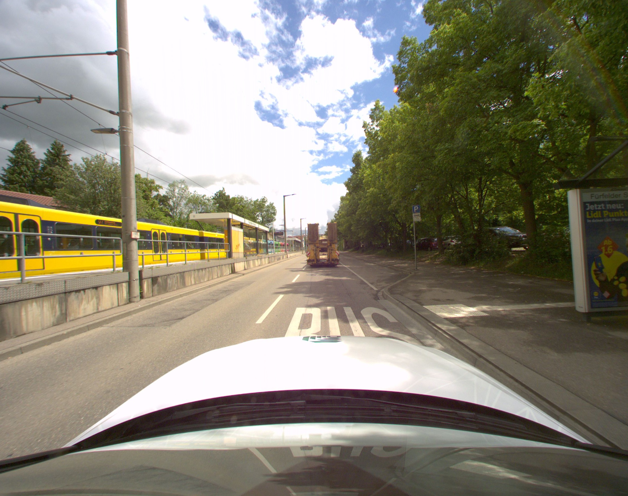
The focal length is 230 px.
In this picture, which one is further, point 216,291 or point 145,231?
point 145,231

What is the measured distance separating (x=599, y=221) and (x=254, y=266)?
17.4m

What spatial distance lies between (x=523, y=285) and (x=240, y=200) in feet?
212

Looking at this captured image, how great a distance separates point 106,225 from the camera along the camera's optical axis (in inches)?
474

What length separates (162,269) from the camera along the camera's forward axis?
7.63 m

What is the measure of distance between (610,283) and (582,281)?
1.63ft

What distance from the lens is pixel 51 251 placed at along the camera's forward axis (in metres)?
9.41

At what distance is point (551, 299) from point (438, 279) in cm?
406

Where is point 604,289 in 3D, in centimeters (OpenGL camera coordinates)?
(469, -69, -385)

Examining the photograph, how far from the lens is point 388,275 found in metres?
12.5

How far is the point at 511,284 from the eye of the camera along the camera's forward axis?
7410mm

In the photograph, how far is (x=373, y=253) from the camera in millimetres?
37689

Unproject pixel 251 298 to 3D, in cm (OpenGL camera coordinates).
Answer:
(-211, -163, -742)

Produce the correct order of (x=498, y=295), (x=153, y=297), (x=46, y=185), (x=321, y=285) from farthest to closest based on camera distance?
(x=46, y=185) > (x=321, y=285) > (x=153, y=297) > (x=498, y=295)

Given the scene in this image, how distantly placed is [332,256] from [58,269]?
1439 centimetres

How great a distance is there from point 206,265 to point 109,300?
16.0 ft

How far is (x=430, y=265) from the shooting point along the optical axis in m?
15.5

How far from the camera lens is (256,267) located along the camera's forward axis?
18320mm

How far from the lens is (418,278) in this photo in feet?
33.5

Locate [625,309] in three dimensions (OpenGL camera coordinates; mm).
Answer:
(5018, -1007, -3840)

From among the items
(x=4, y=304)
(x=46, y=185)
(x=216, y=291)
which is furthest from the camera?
(x=46, y=185)

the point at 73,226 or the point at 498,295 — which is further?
the point at 73,226

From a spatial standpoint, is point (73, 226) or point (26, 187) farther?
point (26, 187)
